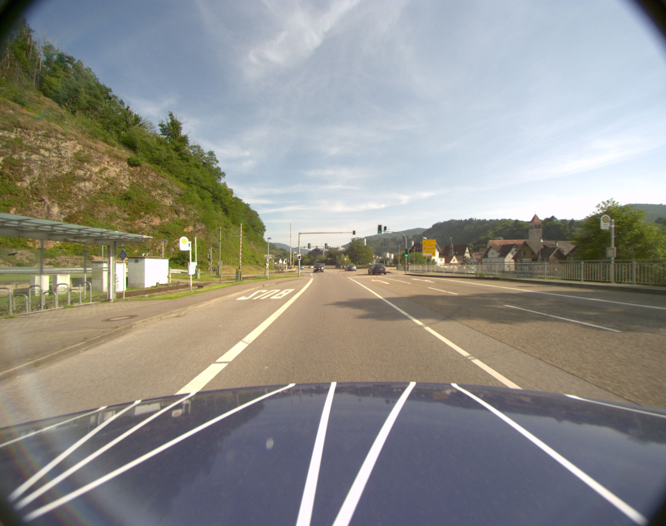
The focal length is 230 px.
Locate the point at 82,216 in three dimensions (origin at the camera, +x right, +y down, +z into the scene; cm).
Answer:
(-3992, -782, 3709)

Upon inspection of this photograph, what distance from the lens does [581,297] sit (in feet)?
31.0

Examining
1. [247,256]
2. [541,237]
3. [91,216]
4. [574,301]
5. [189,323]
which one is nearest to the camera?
[189,323]

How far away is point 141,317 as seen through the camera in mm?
7562

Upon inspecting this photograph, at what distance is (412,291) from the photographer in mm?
12962

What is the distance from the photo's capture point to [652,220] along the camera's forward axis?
15.1 meters

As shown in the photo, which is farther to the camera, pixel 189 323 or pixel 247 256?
pixel 247 256

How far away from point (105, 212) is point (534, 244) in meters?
112

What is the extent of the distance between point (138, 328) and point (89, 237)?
16.7ft

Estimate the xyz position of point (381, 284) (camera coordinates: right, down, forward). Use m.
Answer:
(3.40, 1.39, 17.01)

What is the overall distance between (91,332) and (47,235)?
15.5 feet

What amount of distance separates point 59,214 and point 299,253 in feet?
122

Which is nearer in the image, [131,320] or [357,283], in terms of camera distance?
[131,320]

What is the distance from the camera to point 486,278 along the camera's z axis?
18457 millimetres

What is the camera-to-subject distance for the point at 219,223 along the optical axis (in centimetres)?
6507

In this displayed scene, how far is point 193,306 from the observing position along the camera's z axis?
370 inches

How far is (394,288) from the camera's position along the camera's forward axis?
14258mm

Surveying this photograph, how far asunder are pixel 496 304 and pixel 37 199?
5586cm

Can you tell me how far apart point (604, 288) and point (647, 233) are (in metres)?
9.02

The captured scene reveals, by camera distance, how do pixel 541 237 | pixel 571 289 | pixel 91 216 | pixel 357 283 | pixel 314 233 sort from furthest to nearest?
pixel 541 237
pixel 91 216
pixel 314 233
pixel 357 283
pixel 571 289

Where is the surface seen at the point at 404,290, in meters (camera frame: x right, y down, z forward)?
(3.96, 1.40, 13.17)

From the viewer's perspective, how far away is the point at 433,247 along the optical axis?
32755 mm

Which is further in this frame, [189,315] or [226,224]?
[226,224]
